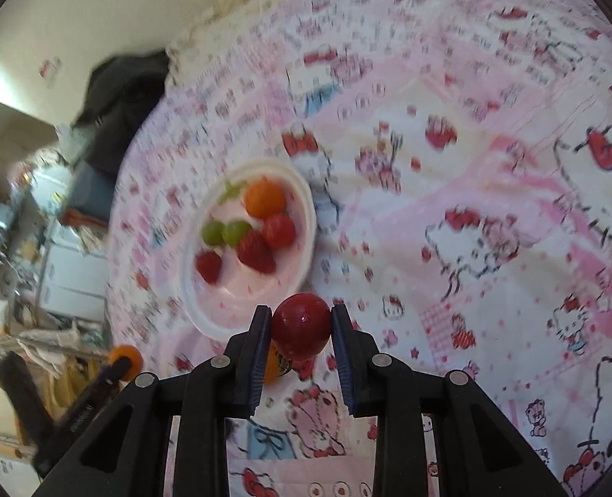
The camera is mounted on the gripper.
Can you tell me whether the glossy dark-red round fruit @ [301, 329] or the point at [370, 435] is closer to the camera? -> The glossy dark-red round fruit @ [301, 329]
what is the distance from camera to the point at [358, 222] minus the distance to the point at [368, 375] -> 0.126 m
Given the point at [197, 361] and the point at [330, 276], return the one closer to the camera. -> The point at [330, 276]
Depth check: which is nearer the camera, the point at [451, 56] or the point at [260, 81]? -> The point at [451, 56]
